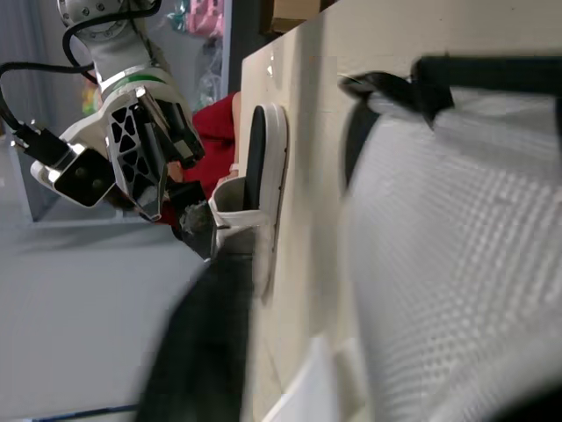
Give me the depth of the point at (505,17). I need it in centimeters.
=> Roughly 11.6 centimetres from the viewpoint.
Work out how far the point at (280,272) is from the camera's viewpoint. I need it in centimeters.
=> That's 39.6 centimetres.
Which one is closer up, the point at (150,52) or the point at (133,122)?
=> Pretty sure it's the point at (133,122).
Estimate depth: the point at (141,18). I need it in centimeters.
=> Close to 27.9 centimetres.
